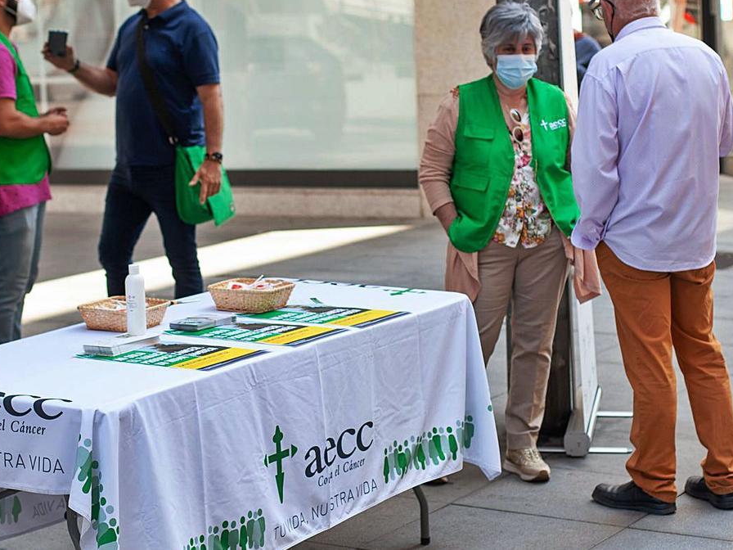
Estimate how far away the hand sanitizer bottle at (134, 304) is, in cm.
419.9
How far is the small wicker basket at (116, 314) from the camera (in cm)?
437.1
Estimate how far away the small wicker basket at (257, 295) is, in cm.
459.0
